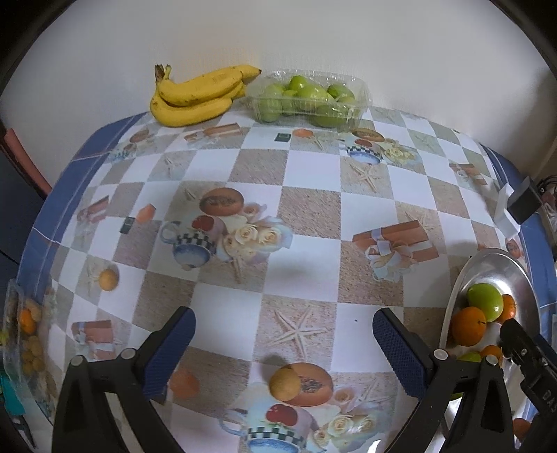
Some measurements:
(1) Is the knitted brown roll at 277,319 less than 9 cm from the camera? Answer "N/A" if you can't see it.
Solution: N/A
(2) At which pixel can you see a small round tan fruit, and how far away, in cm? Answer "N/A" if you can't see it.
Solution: 284,384, 13.3 cm
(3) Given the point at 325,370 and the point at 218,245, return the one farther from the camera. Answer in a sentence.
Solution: The point at 218,245 lies farther out.
